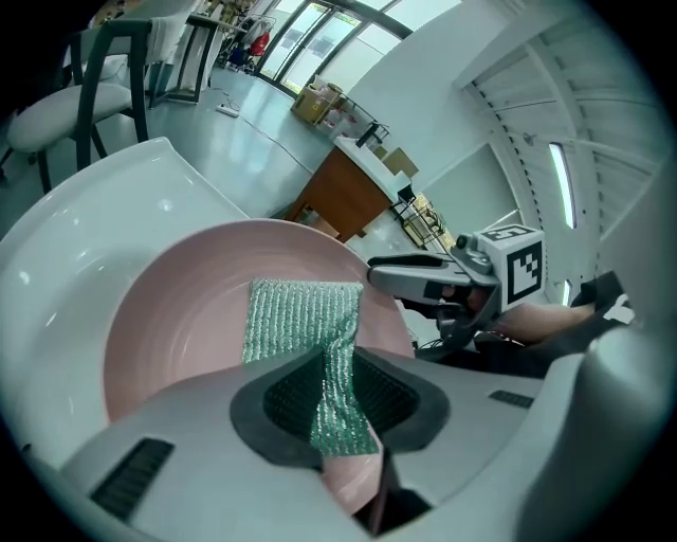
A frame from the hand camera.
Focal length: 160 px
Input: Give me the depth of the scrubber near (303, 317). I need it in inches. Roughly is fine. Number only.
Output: 5
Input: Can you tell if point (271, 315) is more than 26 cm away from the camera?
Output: no
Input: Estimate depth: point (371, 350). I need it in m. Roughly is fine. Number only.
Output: 0.10
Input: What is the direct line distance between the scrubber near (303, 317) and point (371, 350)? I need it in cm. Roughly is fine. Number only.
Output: 6
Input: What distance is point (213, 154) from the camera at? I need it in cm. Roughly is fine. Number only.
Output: 69
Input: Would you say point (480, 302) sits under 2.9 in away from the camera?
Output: no
